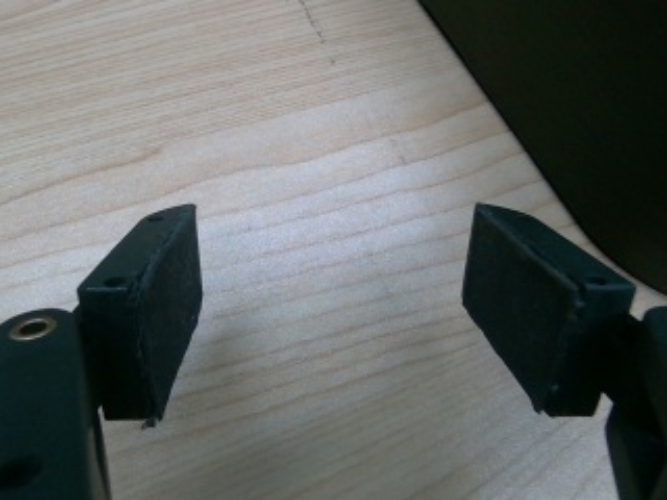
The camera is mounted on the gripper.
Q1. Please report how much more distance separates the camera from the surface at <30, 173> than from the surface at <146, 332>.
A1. From the viewpoint, the surface at <30, 173> is farther than the surface at <146, 332> by approximately 2.3 in.

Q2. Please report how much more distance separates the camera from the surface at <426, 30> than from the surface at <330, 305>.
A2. From the viewpoint, the surface at <426, 30> is farther than the surface at <330, 305> by approximately 1.9 in.

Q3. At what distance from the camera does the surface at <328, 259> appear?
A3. The z-distance from the camera to the surface at <328, 259> is 4.9 in.

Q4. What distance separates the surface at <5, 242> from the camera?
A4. The distance from the camera to the surface at <5, 242> is 4.7 in.

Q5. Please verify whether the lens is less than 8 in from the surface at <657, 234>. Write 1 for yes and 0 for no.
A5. 1

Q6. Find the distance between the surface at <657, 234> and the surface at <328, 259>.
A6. Measured point to point, the surface at <657, 234> and the surface at <328, 259> are 3.2 in apart.

